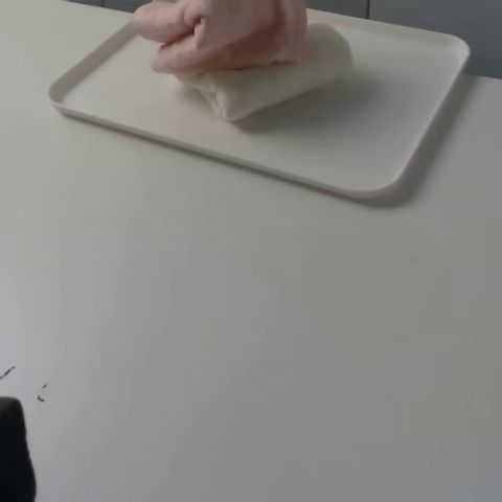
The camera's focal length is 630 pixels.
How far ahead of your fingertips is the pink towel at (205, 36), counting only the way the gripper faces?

approximately 42.5 centimeters

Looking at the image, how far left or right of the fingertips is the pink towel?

3.7 centimeters to the left

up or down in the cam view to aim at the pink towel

up

